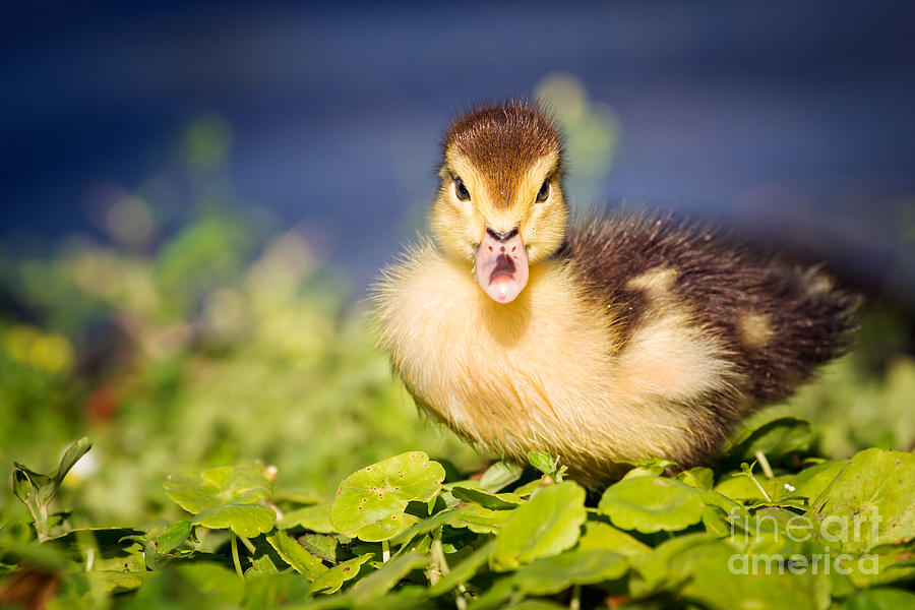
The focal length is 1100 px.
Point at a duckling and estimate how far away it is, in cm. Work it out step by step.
Pixel: (589, 313)
Opposite edges: (393, 264), (808, 378)
Apparent size = √((808 - 393)² + (378 - 264)²) = 430 px
True size ≈ 9.9 cm
Depth = focal length × true size / apparent size = 1100 × 9.9 / 430 = 25.3 cm
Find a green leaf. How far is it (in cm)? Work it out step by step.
Pixel: (384, 496)
Opposite edges: (334, 527), (439, 464)
Apparent size = √((439 - 334)² + (527 - 464)²) = 122 px
True size ≈ 2.5 cm
Depth = focal length × true size / apparent size = 1100 × 2.5 / 122 = 22.5 cm
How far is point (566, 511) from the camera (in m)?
0.201
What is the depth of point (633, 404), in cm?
24.6
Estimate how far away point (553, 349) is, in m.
0.248
